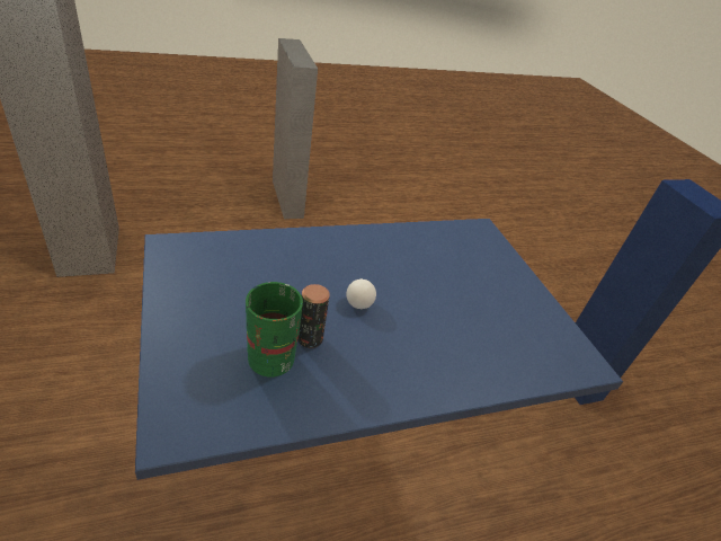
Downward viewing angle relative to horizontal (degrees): 39°
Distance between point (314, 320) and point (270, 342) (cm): 11cm
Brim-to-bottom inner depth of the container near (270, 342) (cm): 15cm
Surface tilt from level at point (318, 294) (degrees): 2°
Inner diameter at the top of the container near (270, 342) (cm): 9cm
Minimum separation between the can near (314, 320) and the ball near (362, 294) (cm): 10cm
